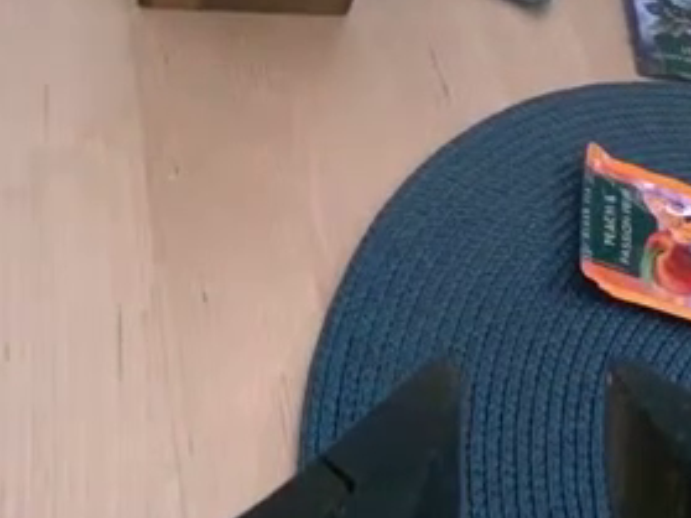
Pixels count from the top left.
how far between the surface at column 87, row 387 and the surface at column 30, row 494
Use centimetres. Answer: Estimated: 3.0 centimetres.
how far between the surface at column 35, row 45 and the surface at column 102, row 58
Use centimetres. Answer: Estimated: 2.1 centimetres.
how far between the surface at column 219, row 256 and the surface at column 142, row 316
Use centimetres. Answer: Estimated: 3.0 centimetres.
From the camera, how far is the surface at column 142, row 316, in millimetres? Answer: That's 241 millimetres.
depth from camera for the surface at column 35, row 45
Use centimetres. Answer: Approximately 28.4 centimetres.
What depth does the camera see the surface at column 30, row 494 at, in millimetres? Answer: It's about 210 millimetres away.
